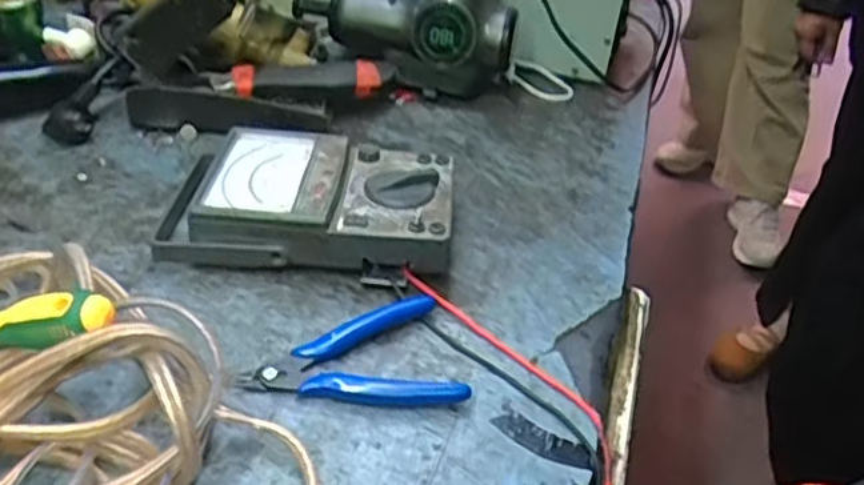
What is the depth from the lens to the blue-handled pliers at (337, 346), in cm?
47.3
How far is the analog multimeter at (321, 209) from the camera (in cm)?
55.7
